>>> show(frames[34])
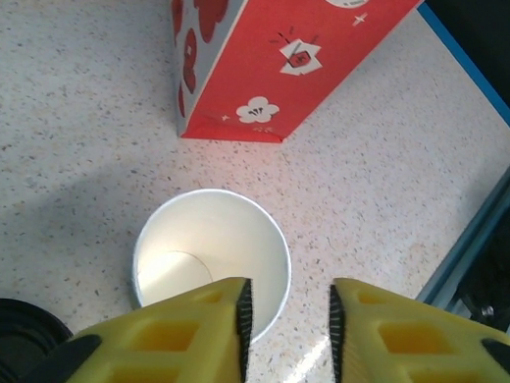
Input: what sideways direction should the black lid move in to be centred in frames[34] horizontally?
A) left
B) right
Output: B
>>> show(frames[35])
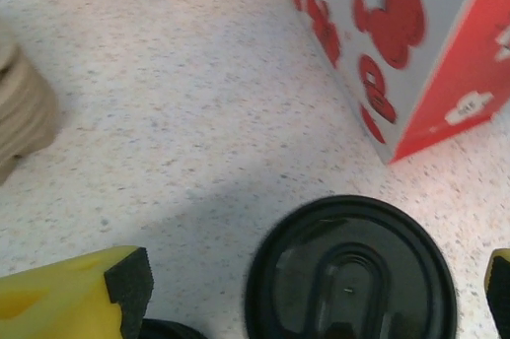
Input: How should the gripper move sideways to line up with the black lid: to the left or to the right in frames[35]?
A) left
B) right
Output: B
